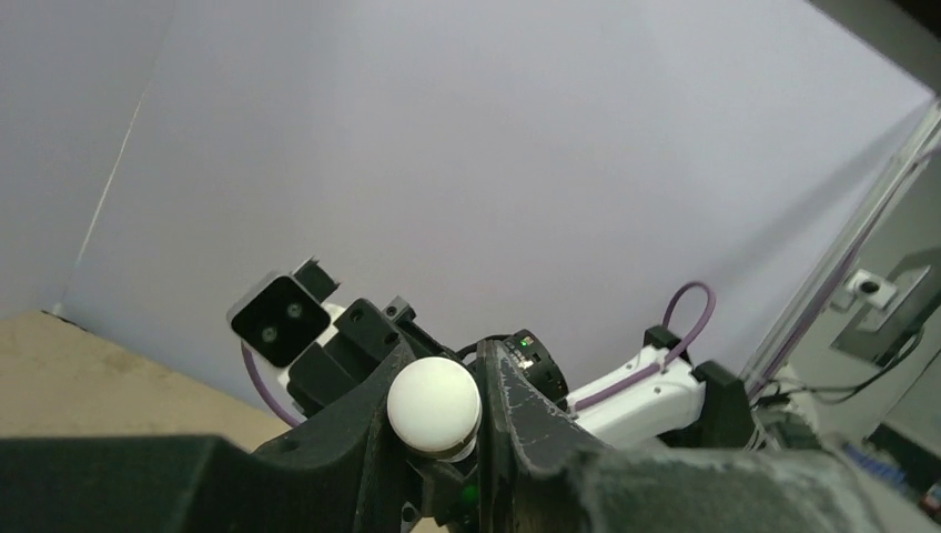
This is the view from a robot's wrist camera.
The real-world width of the small white cap located at [433, 405] is close to 2.0 cm.
The camera sees the small white cap located at [433, 405] at a depth of 9.2 cm.
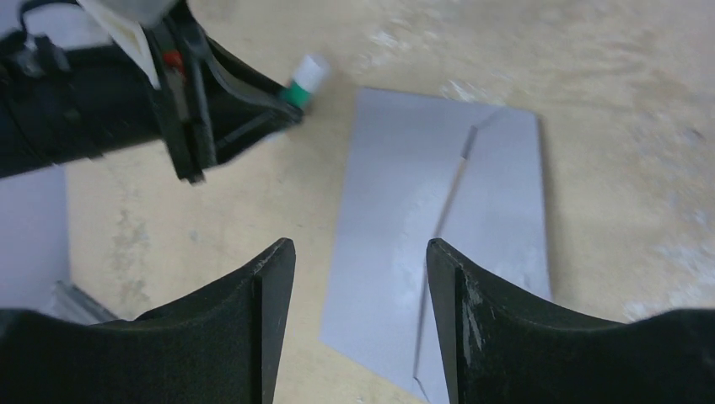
The real-world width of the green-and-white glue stick located at [311, 73] is close to 2.1 cm.
The camera sees the green-and-white glue stick located at [311, 73] at a depth of 27.4 cm.
